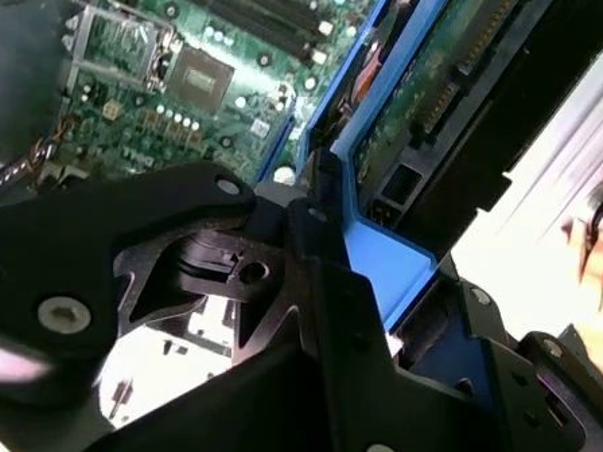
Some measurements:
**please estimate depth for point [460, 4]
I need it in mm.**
130 mm or so.

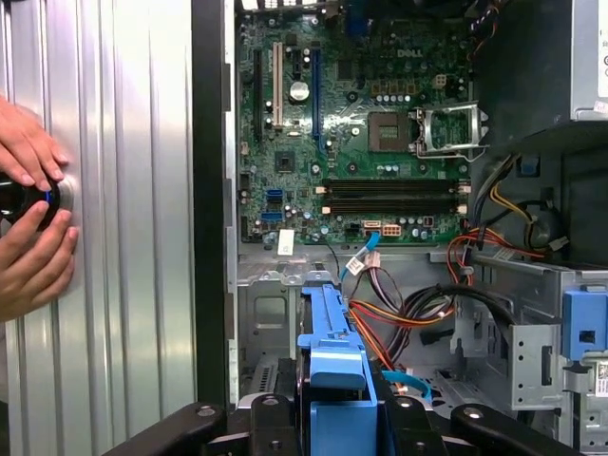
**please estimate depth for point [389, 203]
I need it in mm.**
397 mm or so.

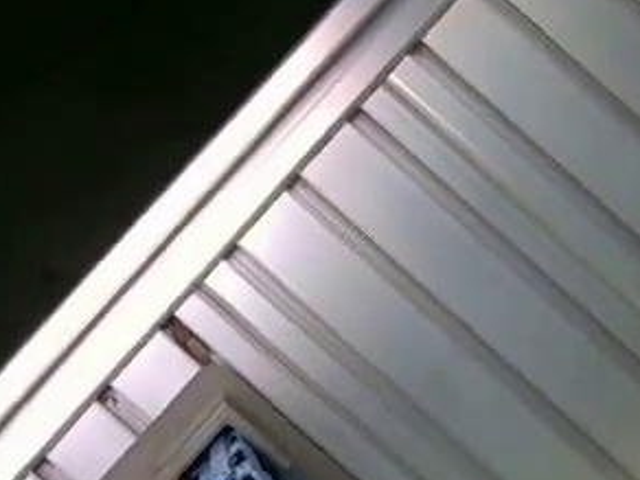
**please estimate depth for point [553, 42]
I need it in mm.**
389 mm or so.

